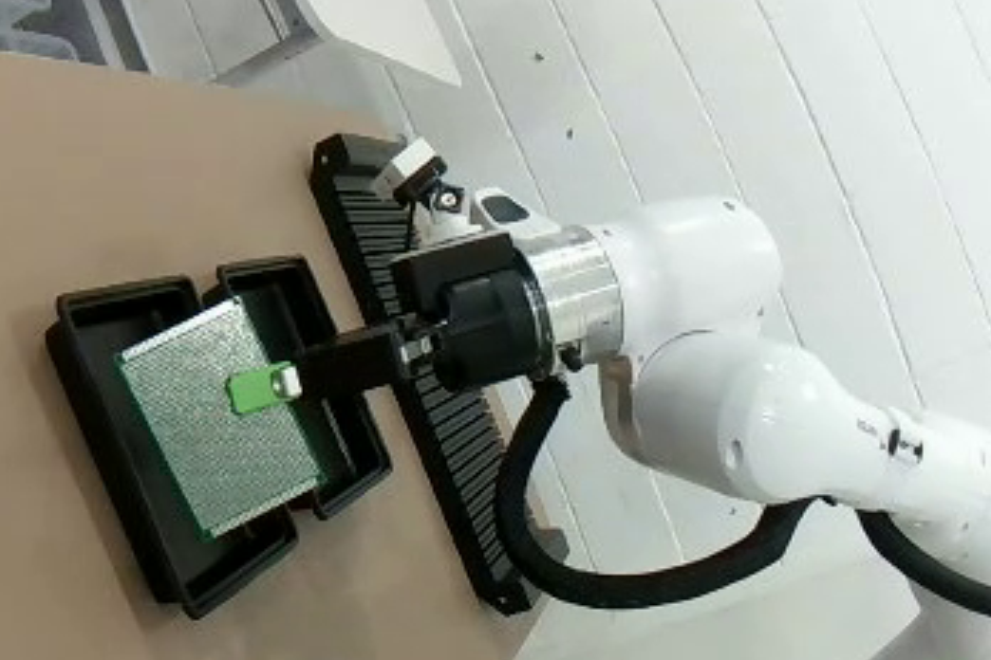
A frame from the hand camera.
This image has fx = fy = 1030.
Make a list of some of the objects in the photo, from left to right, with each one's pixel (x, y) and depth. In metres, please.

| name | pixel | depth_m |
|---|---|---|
| black plastic tray | [180, 564] | 0.589 |
| black plastic tray | [283, 300] | 0.798 |
| black slotted rack | [459, 442] | 0.989 |

